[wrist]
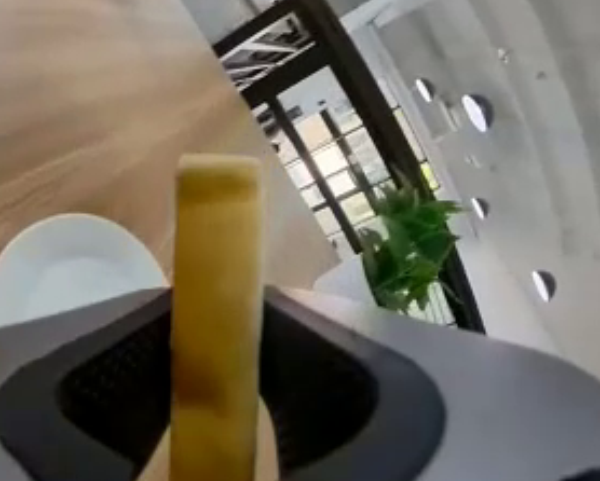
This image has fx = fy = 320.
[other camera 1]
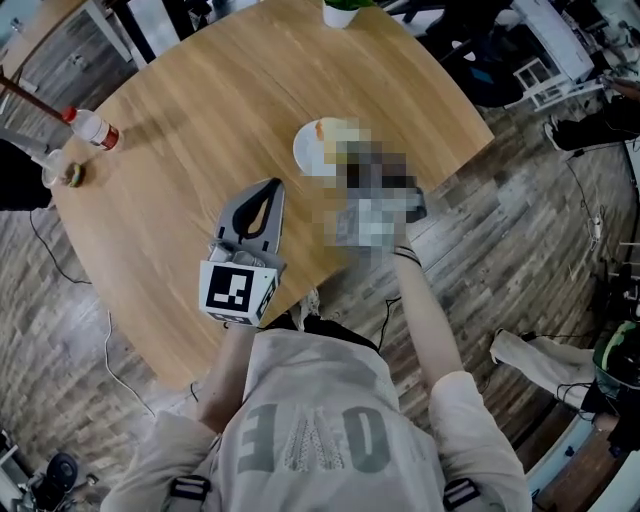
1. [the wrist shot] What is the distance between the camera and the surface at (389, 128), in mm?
753
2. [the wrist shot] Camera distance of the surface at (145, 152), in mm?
305
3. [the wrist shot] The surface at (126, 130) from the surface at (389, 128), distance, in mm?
630
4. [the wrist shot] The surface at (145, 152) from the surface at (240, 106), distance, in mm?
356
